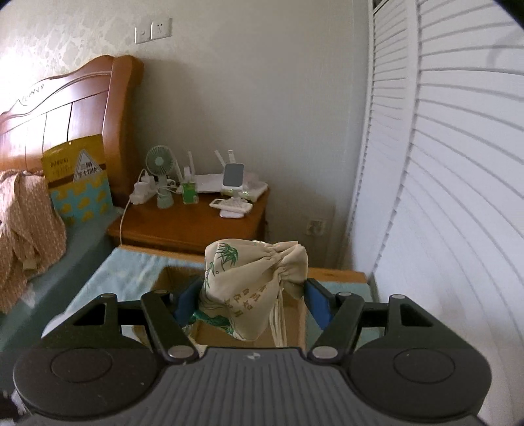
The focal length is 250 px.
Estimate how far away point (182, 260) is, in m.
0.496
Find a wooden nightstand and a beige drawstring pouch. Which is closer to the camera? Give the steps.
Wooden nightstand: at (193, 223), depth ≈ 72.7 cm
Beige drawstring pouch: at (252, 282), depth ≈ 12.3 cm
Depths: 12.3 < 72.7
Closer: beige drawstring pouch
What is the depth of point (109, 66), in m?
0.704
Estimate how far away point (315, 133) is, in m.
0.823
